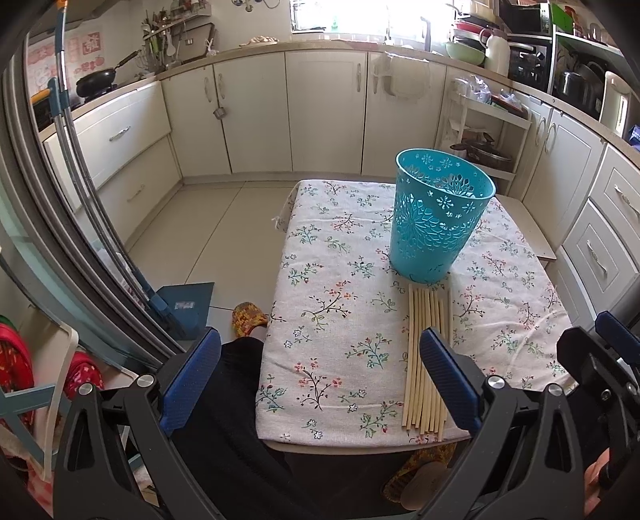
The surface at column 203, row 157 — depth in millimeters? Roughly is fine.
about 1259 mm

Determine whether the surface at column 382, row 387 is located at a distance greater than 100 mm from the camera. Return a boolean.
true

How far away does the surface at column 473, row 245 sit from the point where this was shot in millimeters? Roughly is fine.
about 397 mm

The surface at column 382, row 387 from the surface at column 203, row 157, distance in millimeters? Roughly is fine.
about 1477 mm

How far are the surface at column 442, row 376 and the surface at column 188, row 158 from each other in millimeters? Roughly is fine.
about 1602 mm

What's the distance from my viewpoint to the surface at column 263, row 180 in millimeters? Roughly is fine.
about 1360 mm

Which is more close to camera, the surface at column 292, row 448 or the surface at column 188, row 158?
the surface at column 292, row 448

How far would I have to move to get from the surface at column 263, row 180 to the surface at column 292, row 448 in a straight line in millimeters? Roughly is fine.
about 1370 mm

